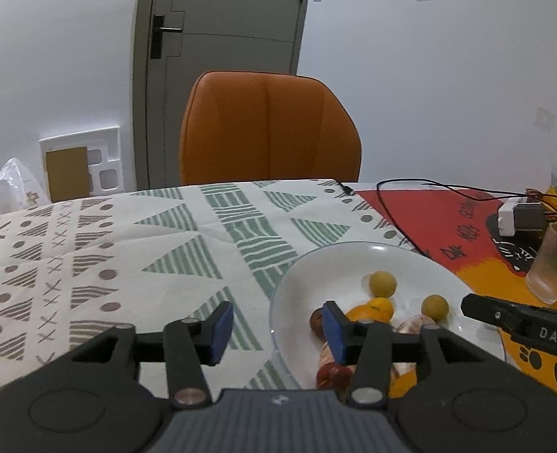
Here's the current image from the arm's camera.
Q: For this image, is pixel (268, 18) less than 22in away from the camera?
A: no
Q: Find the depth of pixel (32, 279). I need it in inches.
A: ~9.2in
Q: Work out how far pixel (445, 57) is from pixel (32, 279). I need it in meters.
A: ~1.106m
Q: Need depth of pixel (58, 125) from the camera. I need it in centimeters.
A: ~119.1cm
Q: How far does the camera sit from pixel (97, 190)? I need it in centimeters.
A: ~143.0cm
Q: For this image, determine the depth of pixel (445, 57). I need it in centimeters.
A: ~73.9cm
